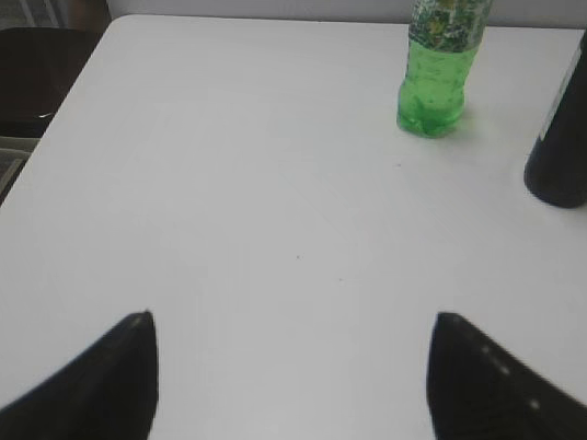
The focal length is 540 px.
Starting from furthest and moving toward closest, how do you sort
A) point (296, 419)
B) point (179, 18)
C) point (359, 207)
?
point (179, 18)
point (359, 207)
point (296, 419)

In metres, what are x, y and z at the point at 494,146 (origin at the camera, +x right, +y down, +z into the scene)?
(0.169, -0.062, 0.459)

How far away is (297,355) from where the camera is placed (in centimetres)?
33.8

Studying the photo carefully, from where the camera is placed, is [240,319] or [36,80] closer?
[240,319]

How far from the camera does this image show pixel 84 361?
94 mm

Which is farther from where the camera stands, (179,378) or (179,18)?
(179,18)

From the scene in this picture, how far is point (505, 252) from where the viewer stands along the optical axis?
389mm

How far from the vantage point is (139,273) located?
0.378 m

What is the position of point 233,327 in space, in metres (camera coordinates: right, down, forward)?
(-0.039, 0.070, 0.350)

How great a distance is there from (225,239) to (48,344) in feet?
0.442

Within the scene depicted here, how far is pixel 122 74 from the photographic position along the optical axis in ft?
1.735

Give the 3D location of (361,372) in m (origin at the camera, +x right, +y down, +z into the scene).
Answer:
(0.041, 0.092, 0.331)

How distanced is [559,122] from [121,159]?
33.8cm

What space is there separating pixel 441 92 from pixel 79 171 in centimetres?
30.2

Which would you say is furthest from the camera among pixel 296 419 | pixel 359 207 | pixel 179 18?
pixel 179 18

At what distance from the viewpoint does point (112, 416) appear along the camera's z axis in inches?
3.67

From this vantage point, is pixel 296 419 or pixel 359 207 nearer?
pixel 296 419

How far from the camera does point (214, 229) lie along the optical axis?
0.403 meters

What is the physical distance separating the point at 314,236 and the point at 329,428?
0.138 metres

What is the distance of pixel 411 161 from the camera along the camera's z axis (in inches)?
17.66

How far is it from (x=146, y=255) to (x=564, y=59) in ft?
1.447

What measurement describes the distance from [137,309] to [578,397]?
0.275 metres

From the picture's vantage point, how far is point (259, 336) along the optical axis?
34.6cm
